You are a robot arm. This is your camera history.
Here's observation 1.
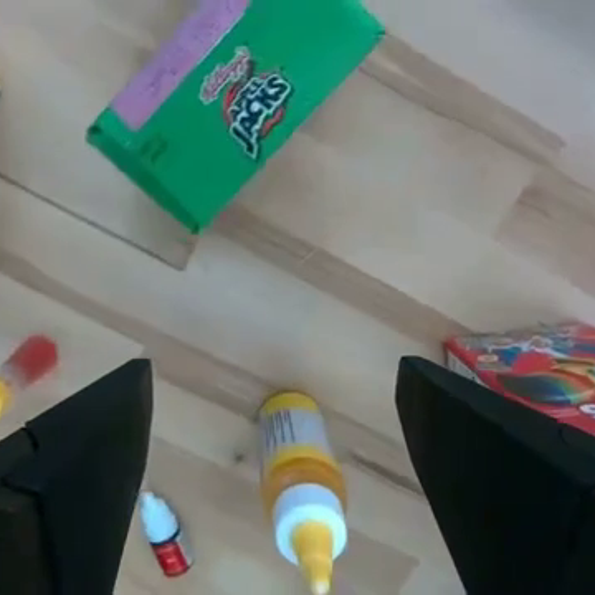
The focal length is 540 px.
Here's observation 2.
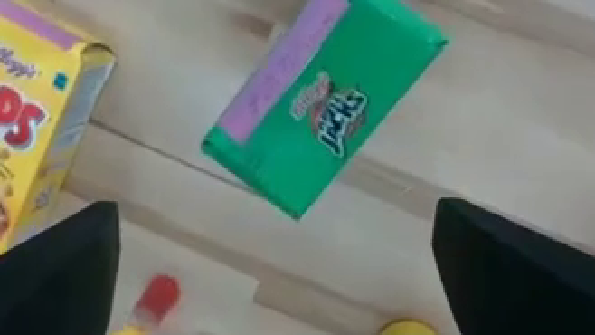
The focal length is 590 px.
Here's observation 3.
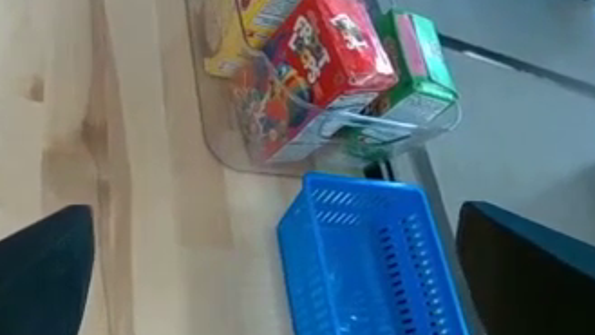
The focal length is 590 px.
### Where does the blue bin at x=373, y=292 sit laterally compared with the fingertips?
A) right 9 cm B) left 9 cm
A

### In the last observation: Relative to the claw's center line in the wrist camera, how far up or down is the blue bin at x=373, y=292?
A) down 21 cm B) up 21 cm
A

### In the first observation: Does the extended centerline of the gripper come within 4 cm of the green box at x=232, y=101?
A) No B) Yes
A

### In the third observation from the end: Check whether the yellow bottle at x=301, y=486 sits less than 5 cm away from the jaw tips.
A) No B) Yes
A

